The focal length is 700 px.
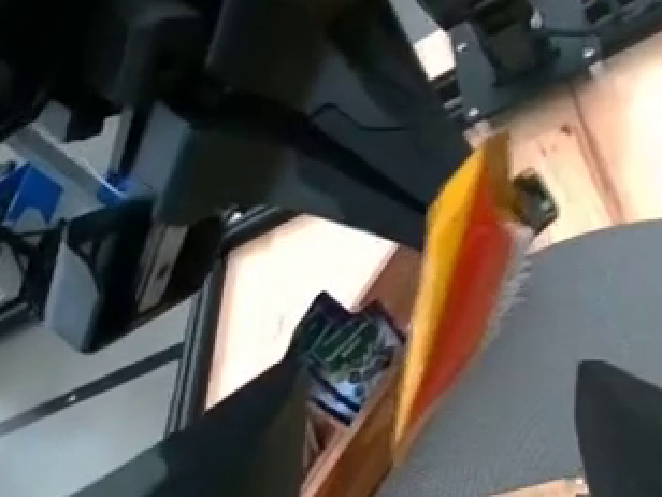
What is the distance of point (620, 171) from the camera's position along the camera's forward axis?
1.645 feet

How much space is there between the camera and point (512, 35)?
576 mm

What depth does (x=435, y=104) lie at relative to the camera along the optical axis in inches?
6.32

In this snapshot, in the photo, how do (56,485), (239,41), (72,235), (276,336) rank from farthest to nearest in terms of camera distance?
(56,485) → (276,336) → (72,235) → (239,41)

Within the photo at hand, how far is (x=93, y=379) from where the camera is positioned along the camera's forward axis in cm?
249.5

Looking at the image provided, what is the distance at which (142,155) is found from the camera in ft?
0.54

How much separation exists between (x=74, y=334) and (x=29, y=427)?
2662mm

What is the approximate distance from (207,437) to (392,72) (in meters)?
0.11

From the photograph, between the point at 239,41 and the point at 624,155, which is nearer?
the point at 239,41

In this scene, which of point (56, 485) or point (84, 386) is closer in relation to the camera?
point (56, 485)

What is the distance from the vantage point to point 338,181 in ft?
0.52

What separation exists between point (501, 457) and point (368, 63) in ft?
1.08

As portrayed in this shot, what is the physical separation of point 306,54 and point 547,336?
35.5cm

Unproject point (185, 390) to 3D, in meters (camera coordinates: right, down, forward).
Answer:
(-0.131, 0.130, 0.641)

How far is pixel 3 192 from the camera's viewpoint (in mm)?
3440

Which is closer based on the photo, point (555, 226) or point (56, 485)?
point (555, 226)

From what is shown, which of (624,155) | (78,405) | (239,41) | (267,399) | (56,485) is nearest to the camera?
(267,399)

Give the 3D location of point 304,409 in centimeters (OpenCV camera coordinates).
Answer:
(-0.4, 2.3, 10.0)

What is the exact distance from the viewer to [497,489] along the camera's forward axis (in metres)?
0.41

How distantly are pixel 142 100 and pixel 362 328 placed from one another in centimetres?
31.5

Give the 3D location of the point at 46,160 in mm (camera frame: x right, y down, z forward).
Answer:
(-1137, -352, 2894)

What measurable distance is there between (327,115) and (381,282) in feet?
1.23

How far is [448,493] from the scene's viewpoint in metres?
0.43
